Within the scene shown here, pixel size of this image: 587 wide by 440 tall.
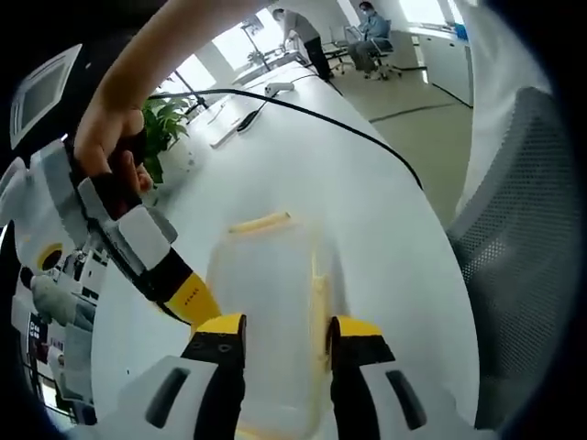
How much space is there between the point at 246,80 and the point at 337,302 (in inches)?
138.73

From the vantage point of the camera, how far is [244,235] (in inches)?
11.06

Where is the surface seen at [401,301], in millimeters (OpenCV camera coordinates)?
(100, 68, 148)

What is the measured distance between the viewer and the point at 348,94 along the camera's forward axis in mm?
2137

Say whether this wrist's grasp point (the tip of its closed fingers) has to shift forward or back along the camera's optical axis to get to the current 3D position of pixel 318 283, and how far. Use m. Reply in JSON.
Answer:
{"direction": "forward", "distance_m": 0.068}

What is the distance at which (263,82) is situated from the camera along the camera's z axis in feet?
3.271

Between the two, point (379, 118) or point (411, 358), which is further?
point (379, 118)

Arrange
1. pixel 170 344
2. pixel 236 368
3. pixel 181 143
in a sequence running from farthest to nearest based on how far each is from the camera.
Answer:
1. pixel 181 143
2. pixel 170 344
3. pixel 236 368

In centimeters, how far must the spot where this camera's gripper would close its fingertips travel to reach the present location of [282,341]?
8.3

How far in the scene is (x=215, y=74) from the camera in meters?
2.872

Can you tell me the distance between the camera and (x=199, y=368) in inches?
2.10

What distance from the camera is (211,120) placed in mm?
936

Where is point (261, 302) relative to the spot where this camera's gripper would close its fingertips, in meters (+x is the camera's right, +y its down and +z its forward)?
(-0.032, 0.036, 0.084)

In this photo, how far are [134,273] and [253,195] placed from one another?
0.230m

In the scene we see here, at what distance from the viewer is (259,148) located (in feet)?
1.356

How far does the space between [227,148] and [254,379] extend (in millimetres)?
542

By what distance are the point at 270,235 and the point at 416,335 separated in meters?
0.211

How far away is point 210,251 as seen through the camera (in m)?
0.296

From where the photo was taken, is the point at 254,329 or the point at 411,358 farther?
the point at 254,329

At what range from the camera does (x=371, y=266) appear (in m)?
0.179

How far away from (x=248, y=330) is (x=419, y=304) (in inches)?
7.15

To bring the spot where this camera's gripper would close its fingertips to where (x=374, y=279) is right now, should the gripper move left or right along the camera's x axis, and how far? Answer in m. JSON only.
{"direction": "right", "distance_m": 0.083}

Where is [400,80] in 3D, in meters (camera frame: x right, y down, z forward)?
(1.622, -2.195, 1.915)

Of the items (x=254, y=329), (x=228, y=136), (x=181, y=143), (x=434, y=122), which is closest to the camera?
(x=254, y=329)

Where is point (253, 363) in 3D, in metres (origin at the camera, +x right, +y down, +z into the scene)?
(-0.041, 0.148, 0.170)

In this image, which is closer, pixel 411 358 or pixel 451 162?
pixel 411 358

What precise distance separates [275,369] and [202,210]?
1.101ft
